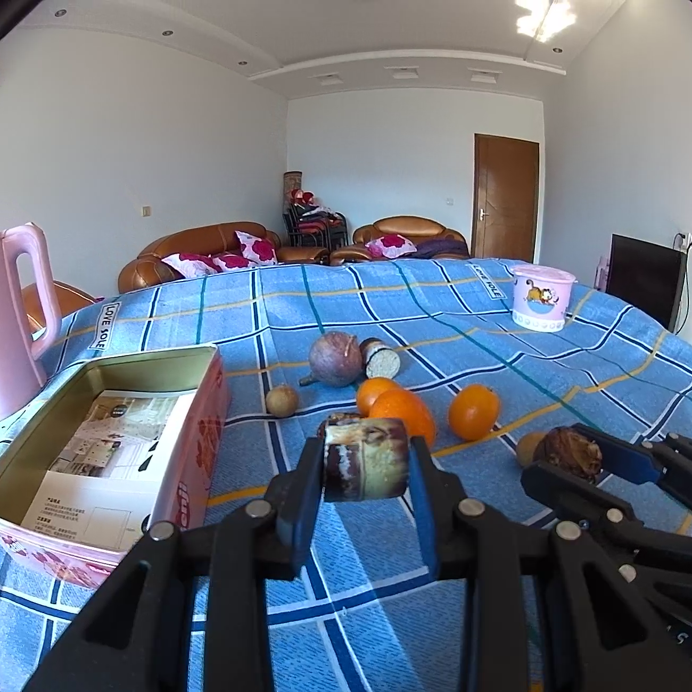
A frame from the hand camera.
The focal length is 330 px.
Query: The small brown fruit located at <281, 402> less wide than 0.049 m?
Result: yep
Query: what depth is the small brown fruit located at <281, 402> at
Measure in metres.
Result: 0.236 m
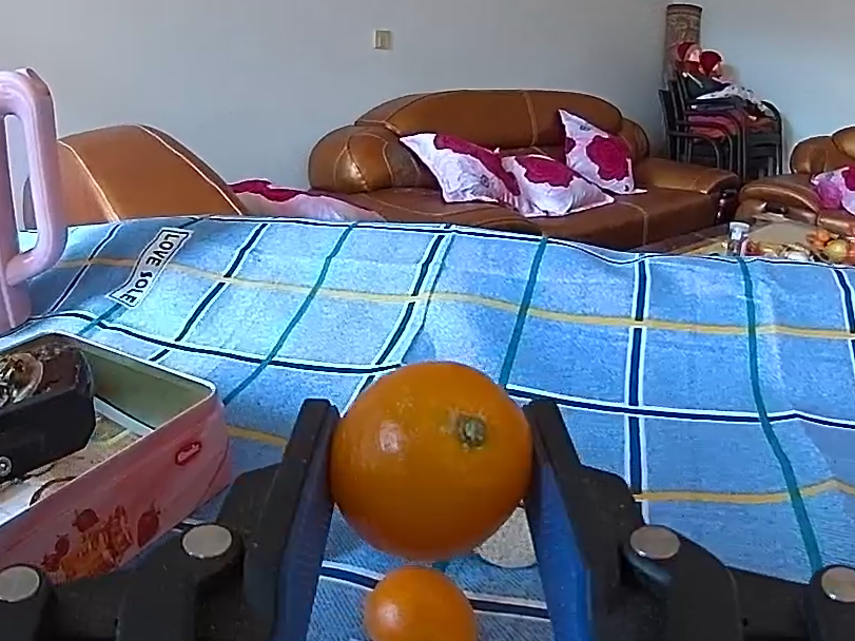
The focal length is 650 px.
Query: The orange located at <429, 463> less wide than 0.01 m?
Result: nope
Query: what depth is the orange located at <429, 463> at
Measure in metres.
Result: 0.094 m
